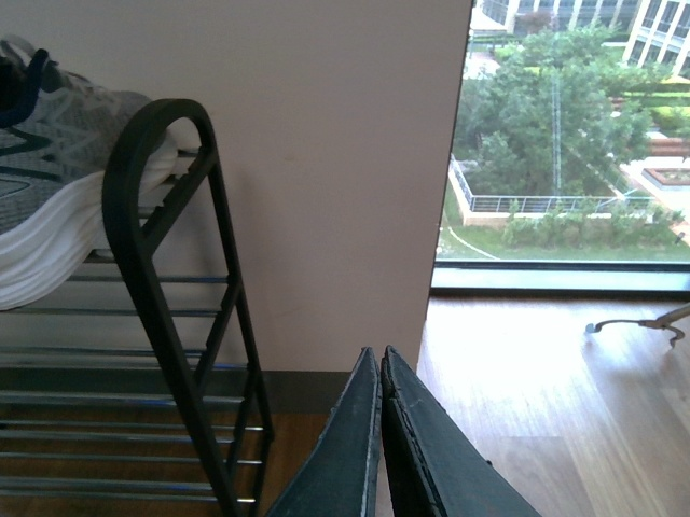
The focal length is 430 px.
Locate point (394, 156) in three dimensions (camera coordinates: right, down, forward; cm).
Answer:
(5.4, -11.8, 47.2)

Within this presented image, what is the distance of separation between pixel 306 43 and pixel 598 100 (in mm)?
711

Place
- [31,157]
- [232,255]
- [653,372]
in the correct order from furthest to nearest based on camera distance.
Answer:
[653,372] > [232,255] > [31,157]

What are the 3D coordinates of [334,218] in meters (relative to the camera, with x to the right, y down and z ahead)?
(-0.013, -0.055, 0.520)

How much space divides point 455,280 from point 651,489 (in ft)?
1.80

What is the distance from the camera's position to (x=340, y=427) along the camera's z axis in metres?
0.07

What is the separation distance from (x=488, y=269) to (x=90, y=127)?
988 mm

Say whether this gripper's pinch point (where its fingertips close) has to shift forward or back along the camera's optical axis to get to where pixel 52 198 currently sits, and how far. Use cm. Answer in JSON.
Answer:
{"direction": "forward", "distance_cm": 13.9}

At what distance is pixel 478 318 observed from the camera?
984 mm

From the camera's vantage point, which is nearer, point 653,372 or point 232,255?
point 232,255

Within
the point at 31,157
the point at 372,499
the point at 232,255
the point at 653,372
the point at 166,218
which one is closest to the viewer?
the point at 372,499

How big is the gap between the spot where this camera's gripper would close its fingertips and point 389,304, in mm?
514

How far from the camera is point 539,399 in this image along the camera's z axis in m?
0.81

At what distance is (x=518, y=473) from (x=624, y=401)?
29.1 centimetres

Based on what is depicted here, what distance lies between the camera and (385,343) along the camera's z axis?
2.181ft

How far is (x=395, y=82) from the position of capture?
0.42 meters

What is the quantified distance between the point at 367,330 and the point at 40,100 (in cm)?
49.4

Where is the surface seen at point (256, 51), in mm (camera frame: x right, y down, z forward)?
(-85, -203, 406)

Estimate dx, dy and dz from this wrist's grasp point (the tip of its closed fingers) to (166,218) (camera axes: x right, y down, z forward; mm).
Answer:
(-139, -56, 213)

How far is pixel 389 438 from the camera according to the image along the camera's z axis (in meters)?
0.08

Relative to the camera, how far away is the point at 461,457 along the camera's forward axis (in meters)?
0.07

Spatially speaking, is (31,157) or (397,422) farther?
(31,157)

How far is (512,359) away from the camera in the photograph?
0.89 m

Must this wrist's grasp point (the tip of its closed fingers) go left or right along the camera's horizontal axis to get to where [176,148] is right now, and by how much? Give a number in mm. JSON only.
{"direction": "left", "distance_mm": 166}

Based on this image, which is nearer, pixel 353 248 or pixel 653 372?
pixel 353 248

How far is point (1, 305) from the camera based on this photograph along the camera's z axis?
0.712ft

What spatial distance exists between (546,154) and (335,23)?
0.69m
